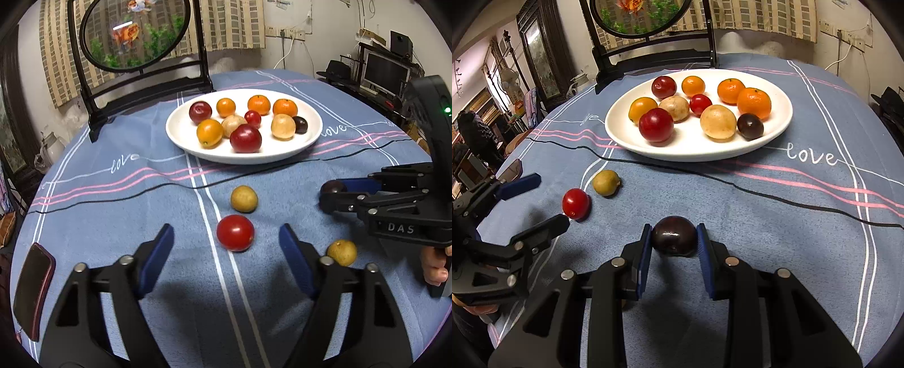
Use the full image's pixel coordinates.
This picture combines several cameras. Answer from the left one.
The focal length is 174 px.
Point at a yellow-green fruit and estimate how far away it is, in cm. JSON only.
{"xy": [244, 198], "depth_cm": 16.2}
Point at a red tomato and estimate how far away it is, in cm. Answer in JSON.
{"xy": [235, 232], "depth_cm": 13.3}
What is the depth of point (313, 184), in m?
0.188
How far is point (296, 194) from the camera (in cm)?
18.3
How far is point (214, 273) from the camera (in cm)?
13.1
